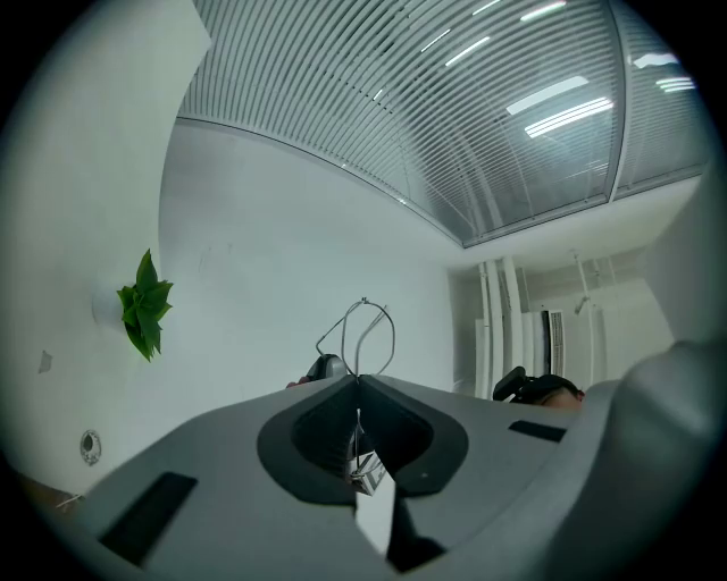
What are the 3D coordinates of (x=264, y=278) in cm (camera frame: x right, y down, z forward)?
(-38.2, -4.5, 60.1)

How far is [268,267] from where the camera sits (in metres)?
0.618

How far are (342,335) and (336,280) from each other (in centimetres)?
25.8

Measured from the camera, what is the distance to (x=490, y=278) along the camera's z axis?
4.424 feet

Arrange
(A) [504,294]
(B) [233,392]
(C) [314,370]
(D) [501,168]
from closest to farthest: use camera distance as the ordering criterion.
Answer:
(C) [314,370] → (B) [233,392] → (D) [501,168] → (A) [504,294]

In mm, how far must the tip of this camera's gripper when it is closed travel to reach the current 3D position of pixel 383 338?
865

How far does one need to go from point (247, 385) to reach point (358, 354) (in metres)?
0.501

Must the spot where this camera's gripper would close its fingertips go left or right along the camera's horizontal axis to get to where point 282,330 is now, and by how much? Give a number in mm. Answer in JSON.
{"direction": "left", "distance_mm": 322}

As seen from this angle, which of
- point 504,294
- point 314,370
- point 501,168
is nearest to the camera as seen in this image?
point 314,370

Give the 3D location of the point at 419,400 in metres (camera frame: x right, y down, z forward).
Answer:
(0.026, 0.051, 0.069)

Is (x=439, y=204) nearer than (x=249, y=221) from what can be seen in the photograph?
No

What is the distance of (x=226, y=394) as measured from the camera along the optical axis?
440 mm

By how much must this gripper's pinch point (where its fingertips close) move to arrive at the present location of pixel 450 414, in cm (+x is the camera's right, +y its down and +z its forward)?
(2.7, -0.3, -5.4)

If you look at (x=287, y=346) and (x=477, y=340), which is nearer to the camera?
(x=287, y=346)

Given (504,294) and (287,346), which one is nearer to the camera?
(287,346)

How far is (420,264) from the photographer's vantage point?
1.311m

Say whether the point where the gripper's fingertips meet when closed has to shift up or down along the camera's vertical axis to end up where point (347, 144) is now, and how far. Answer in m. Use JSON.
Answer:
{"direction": "up", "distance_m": 0.575}

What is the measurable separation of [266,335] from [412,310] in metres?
0.908

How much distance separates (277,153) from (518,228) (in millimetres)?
1406

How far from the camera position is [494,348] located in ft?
3.975

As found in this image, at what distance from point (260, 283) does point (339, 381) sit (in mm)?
630

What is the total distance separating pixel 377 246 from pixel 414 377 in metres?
0.896

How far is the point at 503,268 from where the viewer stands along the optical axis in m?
1.279

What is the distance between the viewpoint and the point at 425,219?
89.1 cm

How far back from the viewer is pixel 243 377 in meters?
0.493

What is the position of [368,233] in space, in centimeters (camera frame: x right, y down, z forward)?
(2.6, -33.0, 96.0)

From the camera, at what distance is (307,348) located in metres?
0.663
